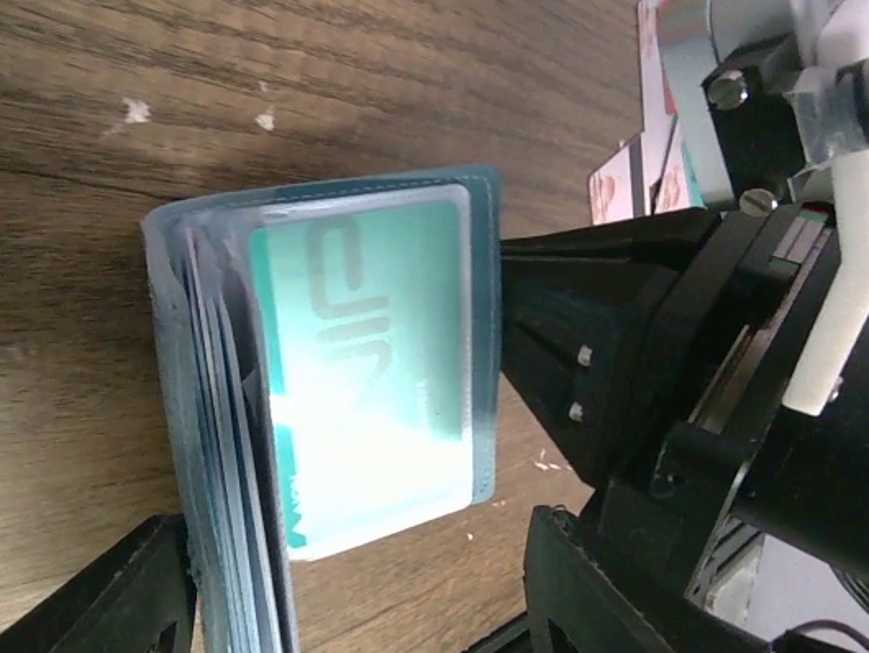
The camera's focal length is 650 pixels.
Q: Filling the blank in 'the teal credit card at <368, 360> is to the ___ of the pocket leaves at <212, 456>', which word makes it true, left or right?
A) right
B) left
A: A) right
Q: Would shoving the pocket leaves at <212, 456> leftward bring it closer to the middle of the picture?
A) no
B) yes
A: A) no
